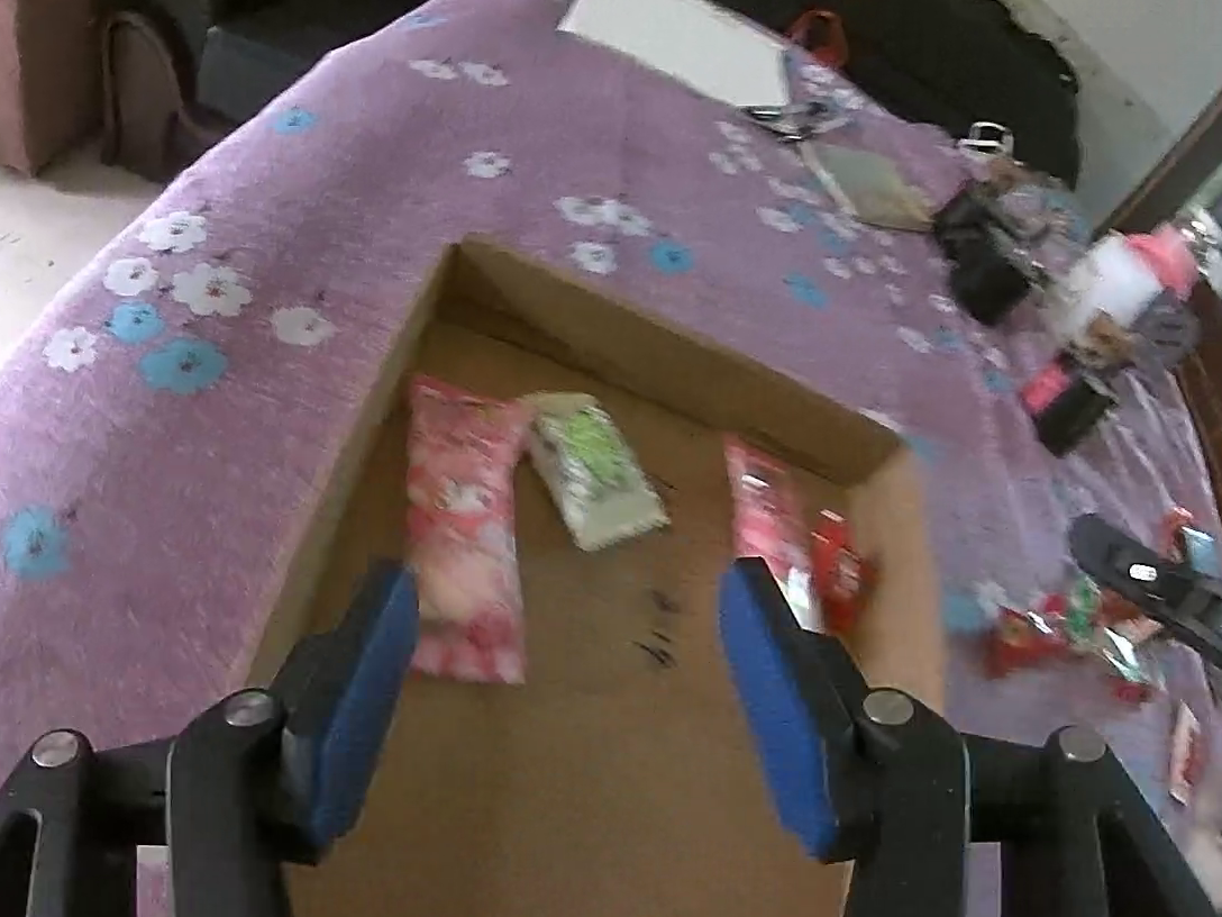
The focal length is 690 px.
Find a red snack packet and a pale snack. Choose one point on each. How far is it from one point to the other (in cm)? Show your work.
Red snack packet: at (466, 439), depth ≈ 21.2 cm
Pale snack: at (603, 496), depth ≈ 21.8 cm
Gap across the image ≈ 4.6 cm
Depth gap = 21.8 − 21.2 = 0.6 cm
Straight-line distance = √(gap across the image² + depth gap²) = √(4.6² + 0.6²) = 4.6 cm
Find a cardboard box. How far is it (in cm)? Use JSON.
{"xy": [573, 911], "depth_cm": 15.2}
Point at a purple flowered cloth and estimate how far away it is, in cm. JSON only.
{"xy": [92, 546], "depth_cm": 15.6}
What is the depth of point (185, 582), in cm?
16.5
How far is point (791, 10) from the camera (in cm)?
125.5
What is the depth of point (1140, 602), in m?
0.168
